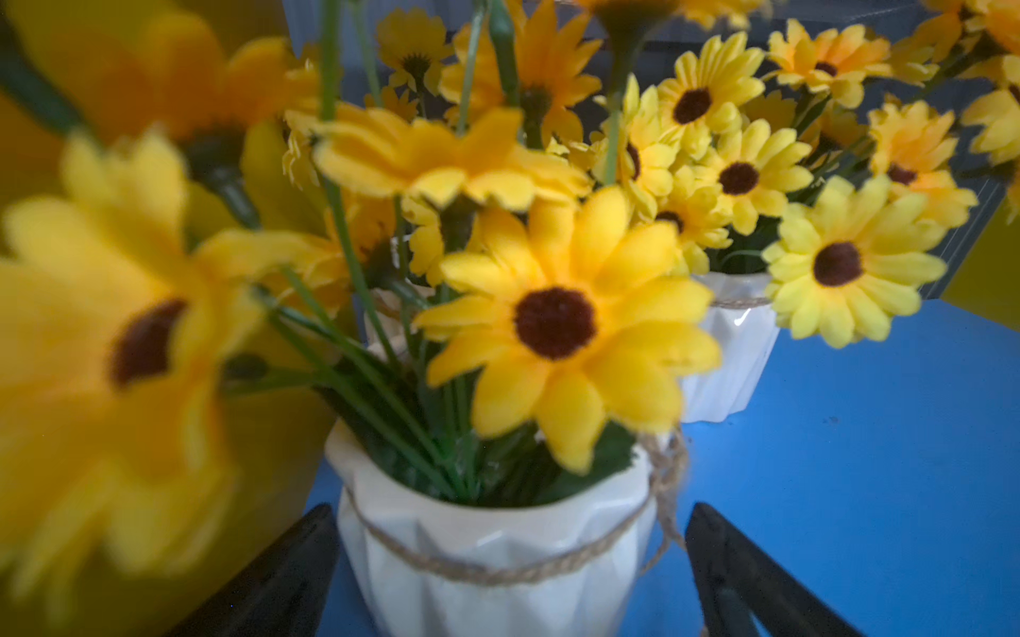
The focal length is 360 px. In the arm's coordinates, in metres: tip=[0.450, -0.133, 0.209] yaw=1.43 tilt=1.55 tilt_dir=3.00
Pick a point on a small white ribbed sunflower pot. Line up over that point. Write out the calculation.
Small white ribbed sunflower pot: at (419, 604)
Spot straight below the gripper: (507, 620)
Gap right in the picture ≈ -0.019 m
Gap up in the picture ≈ -0.020 m, ignoring height (the point only appears above the landing spot because of the viewpoint)
Picture right, in the arm's axes = (cos(yaw), sin(yaw)) = (cos(1.43), sin(1.43)) = (0.140, 0.990)
Picture up, in the arm's axes = (-sin(yaw), cos(yaw)) = (-0.990, 0.140)
Move = gap right · picture right + gap up · picture up = -0.019 · (0.140, 0.990) + (-0.020) · (-0.990, 0.140) = (0.017, -0.022) m
Goal = tip + move = (0.450, -0.133) + (0.017, -0.022) = (0.467, -0.155) m
Length of the move = √(0.017² + (-0.022)²) = 0.028 m
Lined up before the move (within 0.02 m)? 0.028 ≥ 0.02, so no
